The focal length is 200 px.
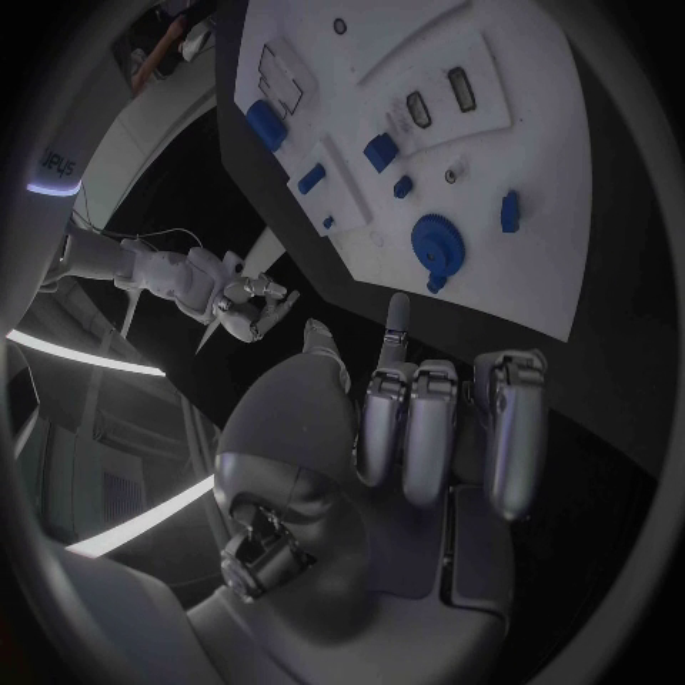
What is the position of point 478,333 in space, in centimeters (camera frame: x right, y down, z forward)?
(18.6, -1.1, 23.1)

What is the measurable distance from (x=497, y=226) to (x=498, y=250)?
2.1 centimetres

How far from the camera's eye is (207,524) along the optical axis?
1.418 m

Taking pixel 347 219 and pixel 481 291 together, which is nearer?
pixel 481 291

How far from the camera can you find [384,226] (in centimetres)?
23.3

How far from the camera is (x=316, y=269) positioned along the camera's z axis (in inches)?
22.72

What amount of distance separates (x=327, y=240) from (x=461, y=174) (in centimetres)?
31.6

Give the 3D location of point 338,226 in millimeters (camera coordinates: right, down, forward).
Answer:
(-10, -149, 283)

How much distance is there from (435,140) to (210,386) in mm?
1622

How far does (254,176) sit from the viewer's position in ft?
1.276

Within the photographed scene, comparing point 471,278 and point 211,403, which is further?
point 211,403

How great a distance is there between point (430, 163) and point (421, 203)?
4.0cm

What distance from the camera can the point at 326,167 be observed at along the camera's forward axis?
0.201 m

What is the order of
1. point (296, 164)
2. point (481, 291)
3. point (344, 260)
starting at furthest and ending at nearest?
point (344, 260)
point (296, 164)
point (481, 291)

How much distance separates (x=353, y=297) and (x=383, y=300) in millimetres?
140

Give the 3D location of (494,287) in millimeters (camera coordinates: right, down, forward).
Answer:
(155, -46, 161)

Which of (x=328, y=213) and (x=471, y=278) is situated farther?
(x=328, y=213)

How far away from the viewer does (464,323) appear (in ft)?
0.795

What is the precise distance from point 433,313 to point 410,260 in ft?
0.288

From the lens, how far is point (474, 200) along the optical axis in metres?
0.121

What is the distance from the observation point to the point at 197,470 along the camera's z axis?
1730mm

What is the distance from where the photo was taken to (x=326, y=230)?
32.4 cm

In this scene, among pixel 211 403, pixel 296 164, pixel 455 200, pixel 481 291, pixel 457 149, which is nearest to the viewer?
pixel 457 149
